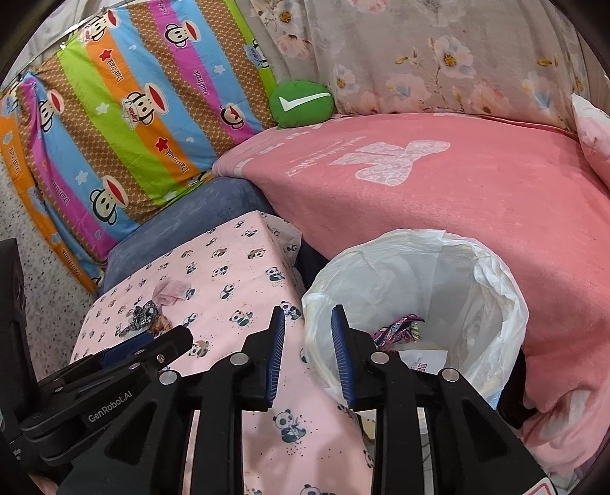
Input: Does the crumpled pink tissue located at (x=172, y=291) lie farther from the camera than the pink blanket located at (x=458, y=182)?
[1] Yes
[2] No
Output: 1
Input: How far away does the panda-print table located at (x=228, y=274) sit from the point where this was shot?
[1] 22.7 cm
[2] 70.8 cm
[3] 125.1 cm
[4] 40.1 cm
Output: 4
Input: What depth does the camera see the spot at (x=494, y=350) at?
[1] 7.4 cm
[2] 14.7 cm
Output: 2
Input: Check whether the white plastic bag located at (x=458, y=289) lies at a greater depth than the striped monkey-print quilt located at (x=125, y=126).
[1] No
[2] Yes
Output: 1
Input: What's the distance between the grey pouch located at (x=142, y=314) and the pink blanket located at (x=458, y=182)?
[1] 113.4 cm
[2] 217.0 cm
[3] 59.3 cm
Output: 3
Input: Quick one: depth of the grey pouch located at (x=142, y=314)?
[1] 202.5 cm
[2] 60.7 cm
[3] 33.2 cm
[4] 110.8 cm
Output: 3
